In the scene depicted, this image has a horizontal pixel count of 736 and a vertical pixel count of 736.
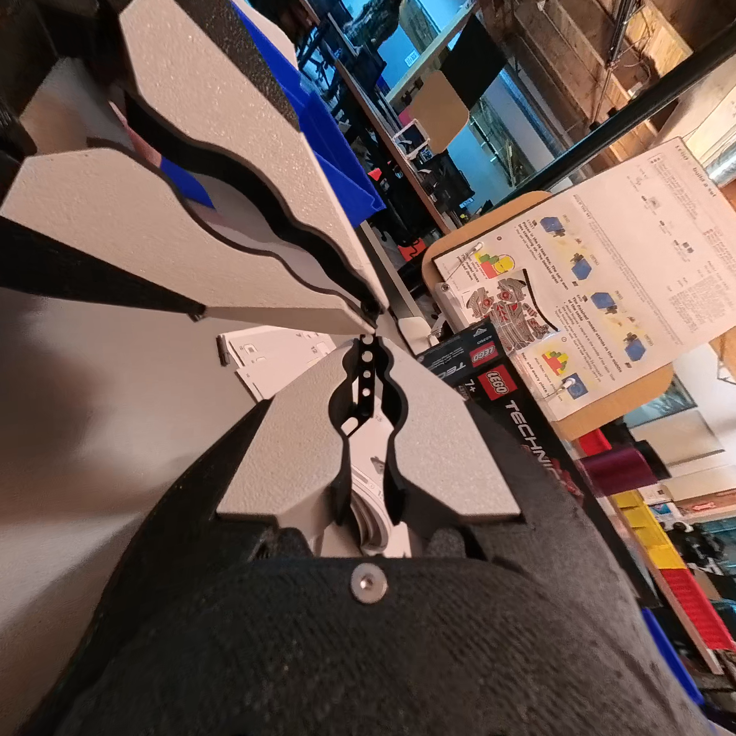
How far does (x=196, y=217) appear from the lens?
8.2 centimetres

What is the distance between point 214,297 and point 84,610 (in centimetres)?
13.2

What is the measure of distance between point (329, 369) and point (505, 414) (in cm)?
27.4

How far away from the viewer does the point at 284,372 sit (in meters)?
0.26

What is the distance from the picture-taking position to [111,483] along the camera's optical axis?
14.1cm

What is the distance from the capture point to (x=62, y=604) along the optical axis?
11.3cm

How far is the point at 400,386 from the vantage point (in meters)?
0.10

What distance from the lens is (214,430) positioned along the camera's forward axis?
19.0cm

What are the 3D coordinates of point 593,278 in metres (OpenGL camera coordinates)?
(0.320, 0.127, -0.439)

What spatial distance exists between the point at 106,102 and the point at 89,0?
24mm

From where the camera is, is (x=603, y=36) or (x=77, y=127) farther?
(x=603, y=36)

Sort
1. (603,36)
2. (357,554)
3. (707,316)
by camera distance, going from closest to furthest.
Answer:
(357,554), (707,316), (603,36)

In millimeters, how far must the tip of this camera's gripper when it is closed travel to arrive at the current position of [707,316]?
547

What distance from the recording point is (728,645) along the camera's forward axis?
4.620 ft

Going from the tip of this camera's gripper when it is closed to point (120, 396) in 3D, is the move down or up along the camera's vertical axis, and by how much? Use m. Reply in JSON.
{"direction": "down", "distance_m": 0.029}

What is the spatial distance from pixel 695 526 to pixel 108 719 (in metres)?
2.73

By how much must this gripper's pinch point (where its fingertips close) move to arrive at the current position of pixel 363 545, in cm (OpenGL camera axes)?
(-0.3, -14.6, -7.6)

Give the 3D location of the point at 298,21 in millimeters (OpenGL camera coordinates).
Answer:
(-591, 2961, -2637)

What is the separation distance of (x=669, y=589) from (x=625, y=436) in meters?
1.16

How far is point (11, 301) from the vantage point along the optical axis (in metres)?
0.14

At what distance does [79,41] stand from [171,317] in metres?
0.15

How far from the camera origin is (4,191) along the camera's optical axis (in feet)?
0.21

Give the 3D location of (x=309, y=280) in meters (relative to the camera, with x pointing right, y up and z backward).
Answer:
(-0.059, 0.087, -0.309)

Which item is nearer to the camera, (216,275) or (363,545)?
(216,275)

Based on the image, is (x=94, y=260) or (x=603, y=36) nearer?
(x=94, y=260)

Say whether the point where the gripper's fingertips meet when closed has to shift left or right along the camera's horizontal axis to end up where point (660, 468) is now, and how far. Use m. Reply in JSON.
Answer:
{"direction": "right", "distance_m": 0.412}

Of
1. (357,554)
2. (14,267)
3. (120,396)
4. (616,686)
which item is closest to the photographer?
(616,686)
